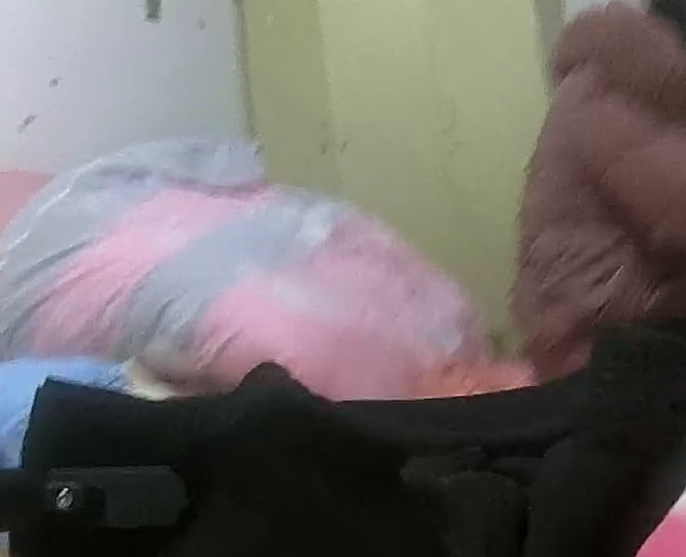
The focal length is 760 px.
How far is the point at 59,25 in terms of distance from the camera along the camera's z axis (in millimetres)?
1981

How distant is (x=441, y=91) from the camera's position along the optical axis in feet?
7.411

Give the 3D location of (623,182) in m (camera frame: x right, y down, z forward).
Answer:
(0.359, -0.131, 0.945)

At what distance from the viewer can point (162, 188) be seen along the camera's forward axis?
1.378 metres

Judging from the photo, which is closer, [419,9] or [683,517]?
[683,517]

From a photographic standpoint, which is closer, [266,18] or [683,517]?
[683,517]

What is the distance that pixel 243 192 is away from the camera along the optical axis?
4.722ft

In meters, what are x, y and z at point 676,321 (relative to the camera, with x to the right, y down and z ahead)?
(0.453, 0.054, 0.976)

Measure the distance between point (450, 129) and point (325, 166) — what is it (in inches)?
16.99

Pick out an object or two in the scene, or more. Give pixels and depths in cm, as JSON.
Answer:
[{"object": "rolled quilt", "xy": [191, 284], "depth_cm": 102.6}]

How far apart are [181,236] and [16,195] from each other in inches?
35.82

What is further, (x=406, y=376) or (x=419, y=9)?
(x=419, y=9)

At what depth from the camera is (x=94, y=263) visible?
1120 millimetres

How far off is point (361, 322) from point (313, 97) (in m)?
1.520

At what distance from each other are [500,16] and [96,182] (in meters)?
1.340

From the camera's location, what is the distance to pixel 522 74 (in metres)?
2.135

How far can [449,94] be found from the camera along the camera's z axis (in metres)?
2.248

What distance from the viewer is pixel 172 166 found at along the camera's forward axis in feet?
4.733
